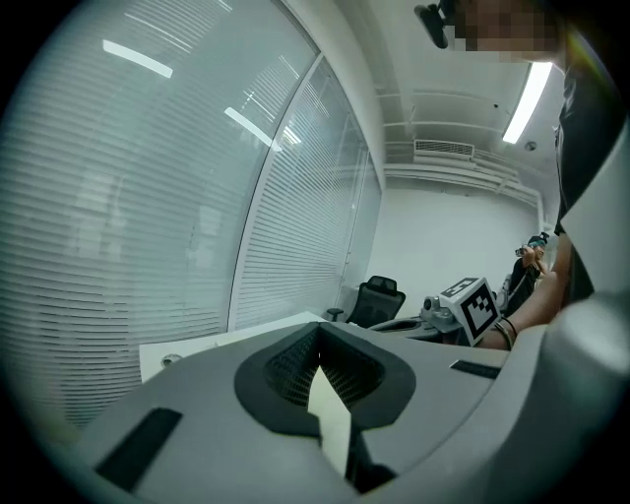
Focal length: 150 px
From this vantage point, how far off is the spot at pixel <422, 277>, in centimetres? 191.5 cm
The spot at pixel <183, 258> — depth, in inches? 13.5 in
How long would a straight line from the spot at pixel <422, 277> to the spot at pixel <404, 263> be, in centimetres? 35.4 cm
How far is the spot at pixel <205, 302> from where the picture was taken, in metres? 0.411 m
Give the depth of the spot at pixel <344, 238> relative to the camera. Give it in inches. 49.1 in
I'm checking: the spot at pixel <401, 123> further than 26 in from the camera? yes
